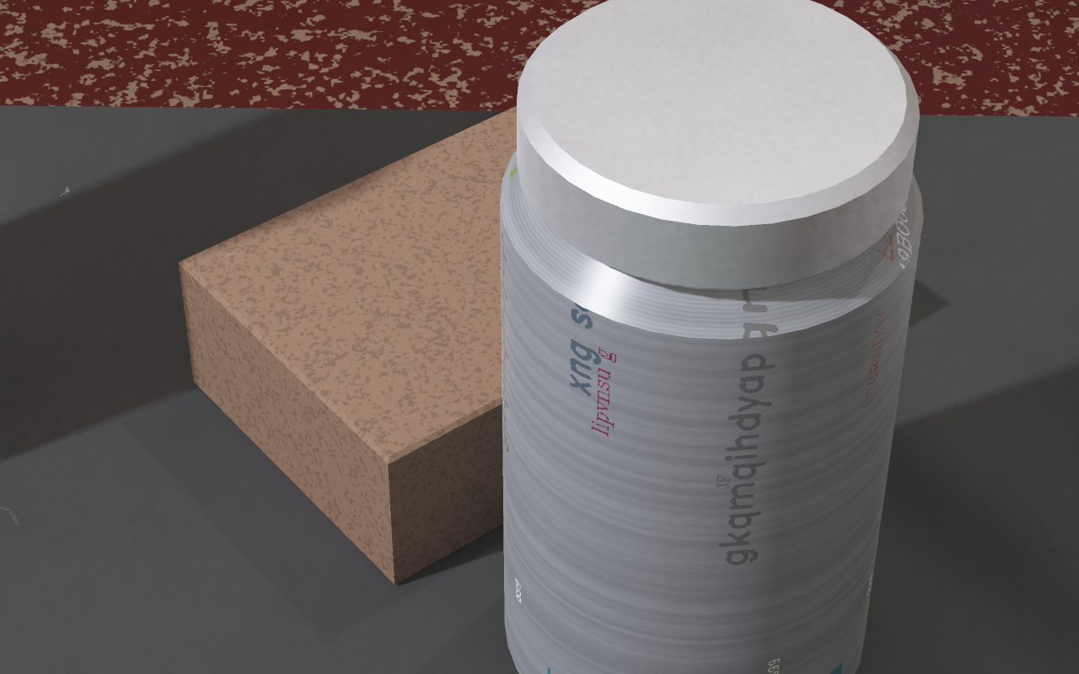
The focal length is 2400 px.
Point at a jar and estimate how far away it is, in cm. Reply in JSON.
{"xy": [702, 336], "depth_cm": 32.9}
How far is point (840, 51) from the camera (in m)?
0.345
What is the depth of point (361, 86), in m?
1.993
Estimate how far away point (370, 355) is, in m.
0.425
